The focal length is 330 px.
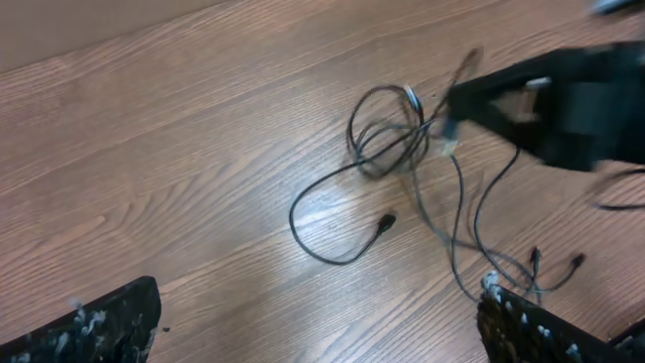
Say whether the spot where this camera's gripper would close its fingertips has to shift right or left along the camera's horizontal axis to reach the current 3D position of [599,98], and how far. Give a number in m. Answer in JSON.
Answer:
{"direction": "right", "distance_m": 0.144}

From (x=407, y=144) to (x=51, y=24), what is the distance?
0.535 m

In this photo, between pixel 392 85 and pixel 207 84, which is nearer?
pixel 207 84

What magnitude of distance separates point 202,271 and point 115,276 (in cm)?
11.4

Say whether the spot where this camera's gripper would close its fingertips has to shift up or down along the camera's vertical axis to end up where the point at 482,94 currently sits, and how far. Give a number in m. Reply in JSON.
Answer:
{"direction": "up", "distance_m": 0.096}

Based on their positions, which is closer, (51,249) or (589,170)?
(589,170)

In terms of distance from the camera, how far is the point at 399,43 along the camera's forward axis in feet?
1.826

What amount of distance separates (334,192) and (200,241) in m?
0.204

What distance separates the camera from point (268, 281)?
18.02 inches

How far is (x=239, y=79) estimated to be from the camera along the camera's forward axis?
513mm

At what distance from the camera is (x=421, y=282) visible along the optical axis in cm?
48.1

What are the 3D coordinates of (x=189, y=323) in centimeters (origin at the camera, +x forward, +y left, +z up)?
(43.7, 18.0, -18.9)

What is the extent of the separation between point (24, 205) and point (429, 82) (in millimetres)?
629

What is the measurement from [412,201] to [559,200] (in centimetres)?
25.3

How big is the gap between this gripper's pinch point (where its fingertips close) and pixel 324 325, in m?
0.396

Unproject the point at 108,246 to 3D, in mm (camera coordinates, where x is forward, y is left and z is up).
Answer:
(444, 295, -88)

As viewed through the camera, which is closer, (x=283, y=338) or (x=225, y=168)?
(x=283, y=338)

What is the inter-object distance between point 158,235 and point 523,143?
446 mm

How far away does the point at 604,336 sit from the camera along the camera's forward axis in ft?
1.634

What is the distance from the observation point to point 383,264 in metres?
0.480

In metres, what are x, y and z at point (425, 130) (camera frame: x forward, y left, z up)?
(0.530, -0.165, 0.084)

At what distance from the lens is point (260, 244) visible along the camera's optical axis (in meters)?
0.467

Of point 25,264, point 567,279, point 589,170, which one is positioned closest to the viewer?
point 589,170

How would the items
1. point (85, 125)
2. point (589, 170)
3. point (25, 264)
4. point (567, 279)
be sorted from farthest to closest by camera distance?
point (567, 279) → point (85, 125) → point (25, 264) → point (589, 170)

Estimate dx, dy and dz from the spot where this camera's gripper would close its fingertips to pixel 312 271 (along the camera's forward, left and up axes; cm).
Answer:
(37.2, 1.5, -9.4)

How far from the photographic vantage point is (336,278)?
46.9 cm

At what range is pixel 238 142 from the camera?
49.3 centimetres
